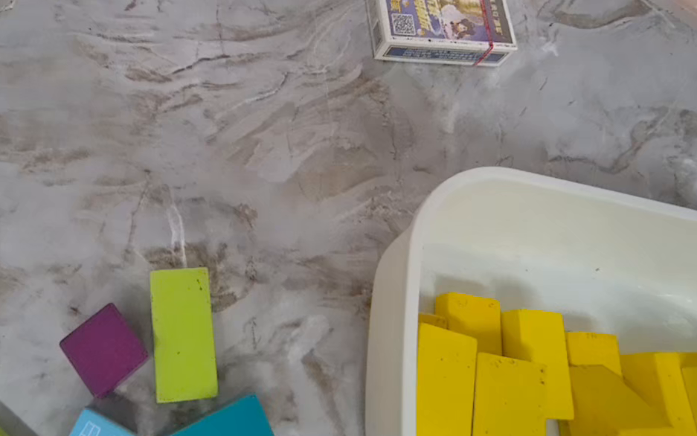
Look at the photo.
As the crow flies, the surface at x=602, y=268 to the surface at x=604, y=8 is 0.191 m.
Along the camera's viewing axis, the surface at x=602, y=268 is 0.334 m out.
In this image, the depth of the surface at x=604, y=8 is roughly 0.424 m.
Looking at the surface at x=683, y=126 and the surface at x=151, y=410, what sits nearer the lens is the surface at x=151, y=410.
Depth comparison of the surface at x=134, y=231 and the surface at x=486, y=9: the farther is the surface at x=486, y=9.
